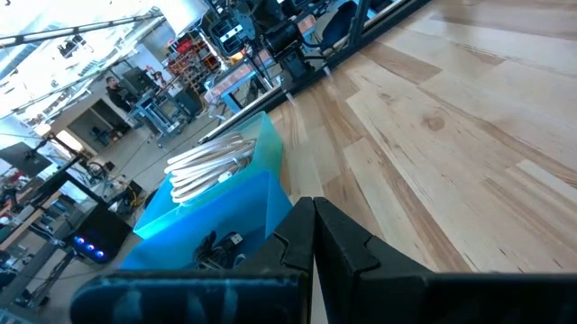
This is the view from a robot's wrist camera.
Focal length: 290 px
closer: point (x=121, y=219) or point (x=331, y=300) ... point (x=331, y=300)
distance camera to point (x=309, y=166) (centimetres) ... 43.9
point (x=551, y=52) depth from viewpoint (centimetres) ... 31.6
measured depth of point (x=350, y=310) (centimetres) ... 6.3
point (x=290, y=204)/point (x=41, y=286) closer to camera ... point (x=290, y=204)
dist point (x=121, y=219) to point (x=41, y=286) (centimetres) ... 94.3
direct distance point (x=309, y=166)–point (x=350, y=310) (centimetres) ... 37.7
